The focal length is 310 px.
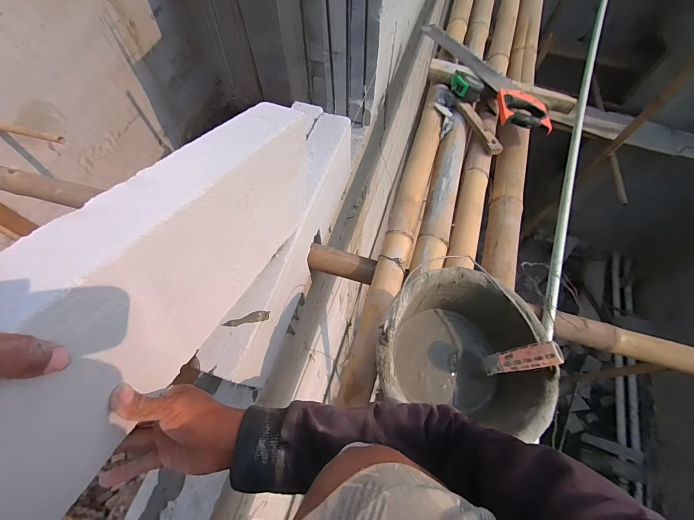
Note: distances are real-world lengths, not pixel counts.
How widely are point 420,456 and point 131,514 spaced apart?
606 millimetres

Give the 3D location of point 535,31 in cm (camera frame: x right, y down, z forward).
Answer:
(63.5, -76.8, 104.0)

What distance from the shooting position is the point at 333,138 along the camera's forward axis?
0.69m

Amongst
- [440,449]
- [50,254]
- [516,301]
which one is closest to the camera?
[50,254]

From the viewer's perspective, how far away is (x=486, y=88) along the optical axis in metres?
0.87

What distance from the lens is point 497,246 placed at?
2.243 ft

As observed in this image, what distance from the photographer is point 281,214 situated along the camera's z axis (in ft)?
1.63

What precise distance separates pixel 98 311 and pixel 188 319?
0.12m

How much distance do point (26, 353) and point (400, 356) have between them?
44.6 cm

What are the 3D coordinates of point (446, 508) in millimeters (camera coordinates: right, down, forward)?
(54, 134, 167)

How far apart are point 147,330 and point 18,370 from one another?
0.12 m

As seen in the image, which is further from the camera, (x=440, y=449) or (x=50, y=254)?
(x=440, y=449)

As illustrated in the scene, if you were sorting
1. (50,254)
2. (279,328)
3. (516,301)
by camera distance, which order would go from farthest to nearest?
(279,328)
(516,301)
(50,254)

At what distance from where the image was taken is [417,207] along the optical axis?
2.391ft

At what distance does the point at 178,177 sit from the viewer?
311mm

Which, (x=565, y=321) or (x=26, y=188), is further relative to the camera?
(x=26, y=188)

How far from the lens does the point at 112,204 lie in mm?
274

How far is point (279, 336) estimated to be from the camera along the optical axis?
65.8 cm

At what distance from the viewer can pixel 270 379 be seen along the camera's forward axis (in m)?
0.68

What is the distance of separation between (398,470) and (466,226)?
626 mm

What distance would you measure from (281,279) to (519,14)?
1.28m

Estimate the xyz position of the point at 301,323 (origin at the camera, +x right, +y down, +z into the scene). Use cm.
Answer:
(-11.8, 16.5, 79.8)

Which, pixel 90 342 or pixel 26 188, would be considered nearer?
pixel 90 342
